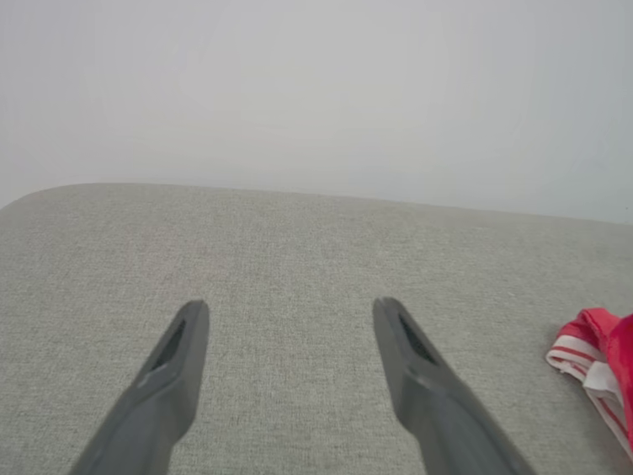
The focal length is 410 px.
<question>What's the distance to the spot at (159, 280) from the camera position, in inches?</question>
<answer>10.8</answer>
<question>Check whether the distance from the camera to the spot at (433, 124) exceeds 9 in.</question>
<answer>yes</answer>
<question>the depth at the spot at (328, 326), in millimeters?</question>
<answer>250</answer>
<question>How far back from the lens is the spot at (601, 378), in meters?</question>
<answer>0.223</answer>
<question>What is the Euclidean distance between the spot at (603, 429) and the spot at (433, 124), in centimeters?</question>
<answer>41.0</answer>
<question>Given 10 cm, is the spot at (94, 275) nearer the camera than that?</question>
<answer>no</answer>
